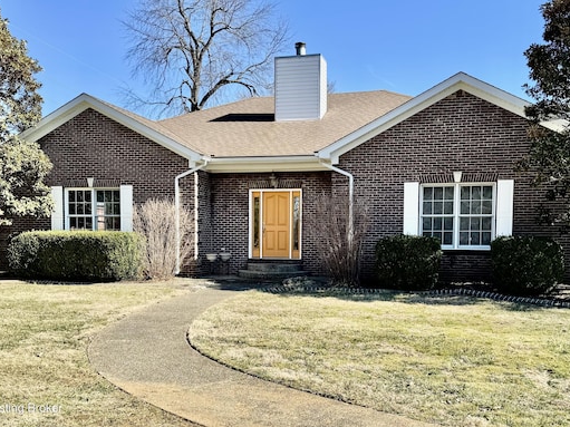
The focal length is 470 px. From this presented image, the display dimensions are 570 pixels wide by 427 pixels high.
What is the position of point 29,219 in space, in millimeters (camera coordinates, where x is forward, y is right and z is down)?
(13749, -7209, 157)

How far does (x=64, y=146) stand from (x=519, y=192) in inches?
477

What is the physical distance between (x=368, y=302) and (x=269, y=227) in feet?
17.7

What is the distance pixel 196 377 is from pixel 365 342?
216 cm

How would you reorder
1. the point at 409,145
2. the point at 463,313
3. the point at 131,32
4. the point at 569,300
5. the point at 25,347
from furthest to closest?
the point at 131,32, the point at 409,145, the point at 569,300, the point at 463,313, the point at 25,347

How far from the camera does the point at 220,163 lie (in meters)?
13.1

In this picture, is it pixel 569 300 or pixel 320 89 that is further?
pixel 320 89

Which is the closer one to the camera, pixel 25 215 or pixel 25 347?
pixel 25 347

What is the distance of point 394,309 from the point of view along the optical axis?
8062 mm

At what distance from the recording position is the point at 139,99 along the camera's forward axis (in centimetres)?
2932

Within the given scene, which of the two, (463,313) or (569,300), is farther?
(569,300)

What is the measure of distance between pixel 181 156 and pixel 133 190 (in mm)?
1646

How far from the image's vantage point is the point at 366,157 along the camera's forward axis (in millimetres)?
11986

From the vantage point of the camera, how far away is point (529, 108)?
10160mm

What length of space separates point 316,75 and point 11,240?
10.4 meters

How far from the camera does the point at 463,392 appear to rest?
4.11 metres

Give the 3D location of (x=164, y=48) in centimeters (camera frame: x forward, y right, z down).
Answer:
(2733, -684, -941)

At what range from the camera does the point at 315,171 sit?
510 inches

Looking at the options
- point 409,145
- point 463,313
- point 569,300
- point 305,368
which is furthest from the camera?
point 409,145

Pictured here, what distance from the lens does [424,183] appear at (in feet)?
37.9

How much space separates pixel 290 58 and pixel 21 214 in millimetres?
9782

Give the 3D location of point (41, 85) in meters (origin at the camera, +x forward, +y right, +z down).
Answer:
(14.19, -7.09, -3.75)

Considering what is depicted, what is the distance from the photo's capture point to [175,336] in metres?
6.34
